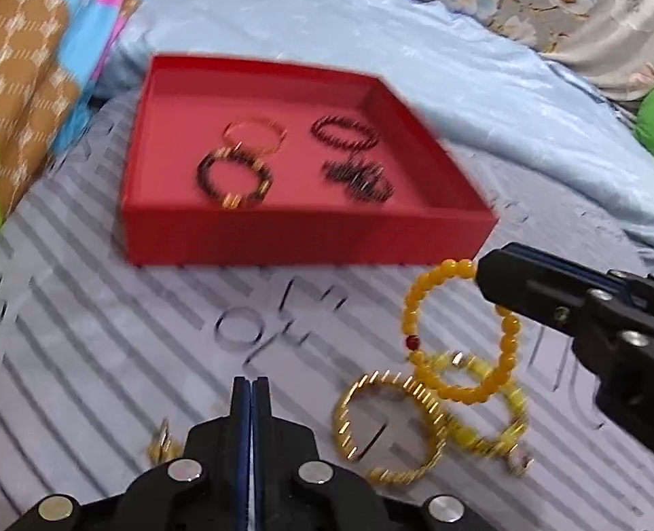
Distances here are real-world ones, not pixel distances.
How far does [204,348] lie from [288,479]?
0.450 feet

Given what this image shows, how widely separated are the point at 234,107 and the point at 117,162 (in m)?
0.145

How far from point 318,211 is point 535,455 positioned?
0.641ft

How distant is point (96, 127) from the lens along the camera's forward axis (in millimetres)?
317

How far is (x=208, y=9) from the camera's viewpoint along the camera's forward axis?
0.524 meters

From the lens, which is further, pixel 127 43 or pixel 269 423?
pixel 127 43

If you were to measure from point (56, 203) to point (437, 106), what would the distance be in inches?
16.08

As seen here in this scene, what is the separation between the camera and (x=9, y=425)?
0.140 metres

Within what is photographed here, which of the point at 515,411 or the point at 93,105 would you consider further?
the point at 93,105

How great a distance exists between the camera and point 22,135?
0.775 ft

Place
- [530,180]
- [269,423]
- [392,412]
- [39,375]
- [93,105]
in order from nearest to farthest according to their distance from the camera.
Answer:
[269,423] → [39,375] → [392,412] → [93,105] → [530,180]

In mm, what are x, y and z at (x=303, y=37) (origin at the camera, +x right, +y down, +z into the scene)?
(-20, -305, 502)

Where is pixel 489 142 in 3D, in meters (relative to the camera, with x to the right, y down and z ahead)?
(0.204, -0.148, 0.472)

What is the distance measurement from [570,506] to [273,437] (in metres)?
0.222

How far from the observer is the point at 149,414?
170 millimetres

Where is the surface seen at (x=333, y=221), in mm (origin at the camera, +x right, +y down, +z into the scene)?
(4, -25, 236)

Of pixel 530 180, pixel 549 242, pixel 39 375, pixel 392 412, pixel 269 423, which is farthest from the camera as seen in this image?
pixel 530 180

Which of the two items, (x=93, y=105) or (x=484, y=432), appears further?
(x=93, y=105)

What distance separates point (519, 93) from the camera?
653 millimetres

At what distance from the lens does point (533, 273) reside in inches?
4.83

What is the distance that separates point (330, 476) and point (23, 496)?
14.7 cm

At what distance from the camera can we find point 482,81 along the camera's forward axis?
2.008ft

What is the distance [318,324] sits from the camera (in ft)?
0.770
